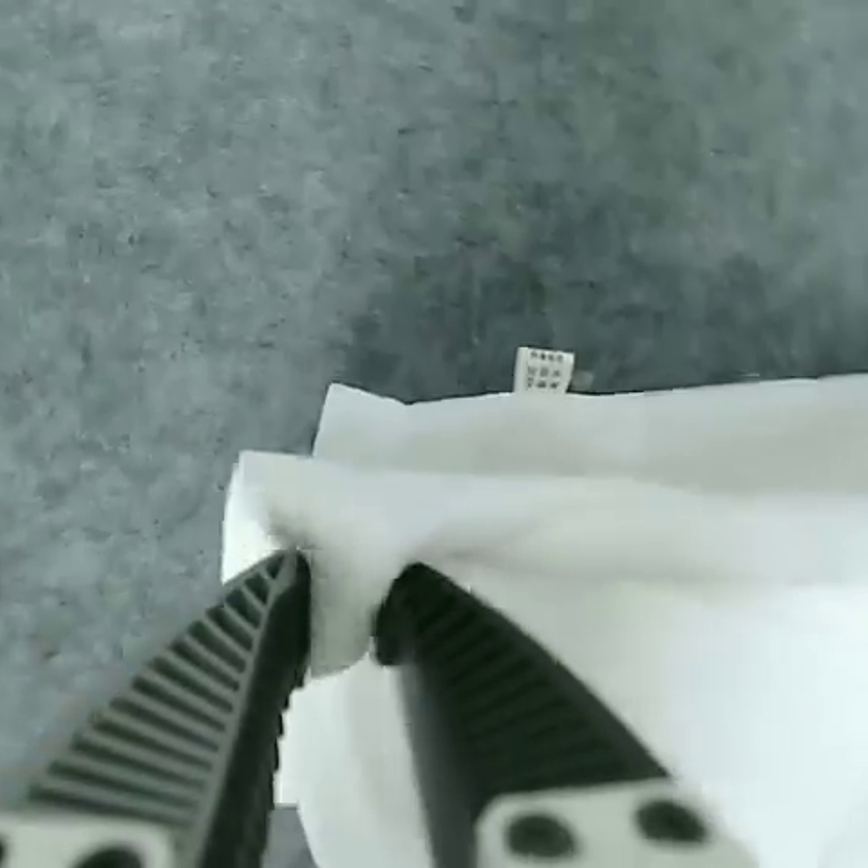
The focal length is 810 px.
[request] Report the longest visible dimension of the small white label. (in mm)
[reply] approx. 16 mm
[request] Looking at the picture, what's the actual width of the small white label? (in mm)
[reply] approx. 11 mm
